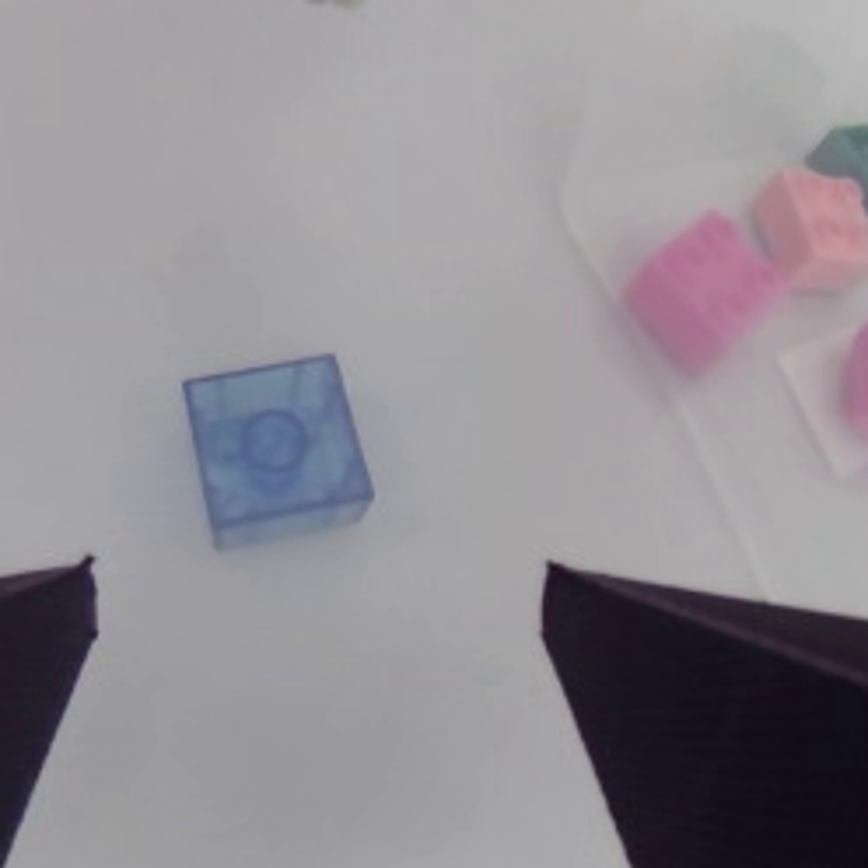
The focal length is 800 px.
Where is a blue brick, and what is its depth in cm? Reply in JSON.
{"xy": [281, 449], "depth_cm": 15.5}
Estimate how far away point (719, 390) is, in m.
0.195
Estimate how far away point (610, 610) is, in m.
0.083
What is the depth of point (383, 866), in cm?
13.9
